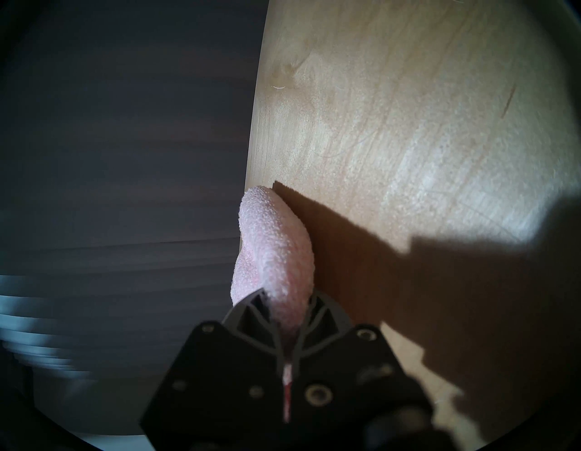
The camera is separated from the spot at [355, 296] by 116 millimetres.
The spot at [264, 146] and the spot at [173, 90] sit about 617 millimetres from each other.
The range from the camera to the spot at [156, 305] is 1214 millimetres.
